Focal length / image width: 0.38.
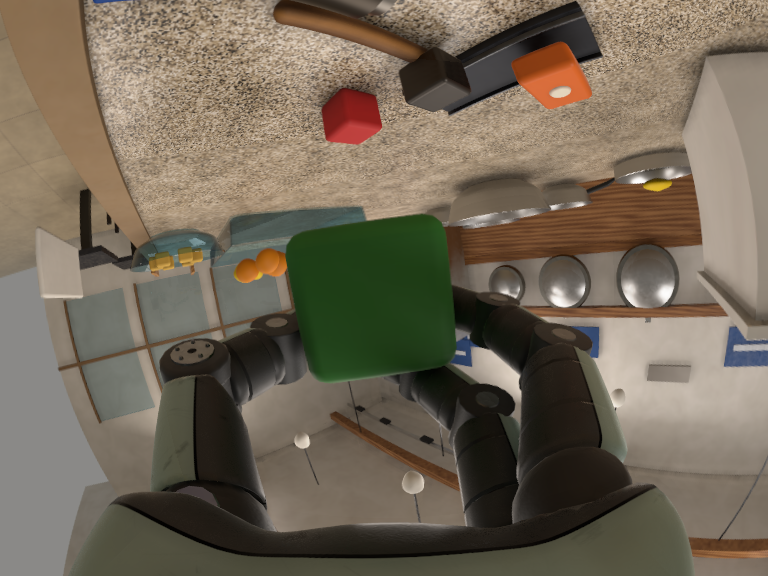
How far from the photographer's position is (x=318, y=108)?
1.155ft

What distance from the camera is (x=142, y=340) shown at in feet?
10.070

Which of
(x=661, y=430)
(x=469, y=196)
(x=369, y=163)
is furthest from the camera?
(x=661, y=430)

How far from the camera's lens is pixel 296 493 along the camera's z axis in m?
3.143

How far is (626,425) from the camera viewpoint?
7.370ft

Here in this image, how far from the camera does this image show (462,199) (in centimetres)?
97.8

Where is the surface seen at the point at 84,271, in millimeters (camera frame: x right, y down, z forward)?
(-4116, -227, 2506)

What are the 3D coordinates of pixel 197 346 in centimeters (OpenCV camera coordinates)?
(-6.6, 2.1, 8.8)

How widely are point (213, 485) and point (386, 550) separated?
42mm

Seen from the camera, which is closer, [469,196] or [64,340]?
[469,196]

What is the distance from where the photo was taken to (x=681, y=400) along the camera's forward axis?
5.667ft

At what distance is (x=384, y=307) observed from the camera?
0.101m

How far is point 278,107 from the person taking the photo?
0.323 m

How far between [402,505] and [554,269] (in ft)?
10.268

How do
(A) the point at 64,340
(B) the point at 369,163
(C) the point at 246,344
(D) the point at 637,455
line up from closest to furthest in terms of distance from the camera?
(C) the point at 246,344 → (B) the point at 369,163 → (D) the point at 637,455 → (A) the point at 64,340

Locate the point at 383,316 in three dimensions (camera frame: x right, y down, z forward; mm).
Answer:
(0, 10, 102)

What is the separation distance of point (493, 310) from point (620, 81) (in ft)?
1.610

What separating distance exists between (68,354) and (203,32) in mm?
4843

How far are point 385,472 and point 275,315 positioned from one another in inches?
164.34

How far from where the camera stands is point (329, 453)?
4.069m

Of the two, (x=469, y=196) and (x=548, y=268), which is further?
(x=548, y=268)

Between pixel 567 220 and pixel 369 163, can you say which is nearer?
pixel 369 163

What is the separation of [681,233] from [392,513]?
13.595 feet
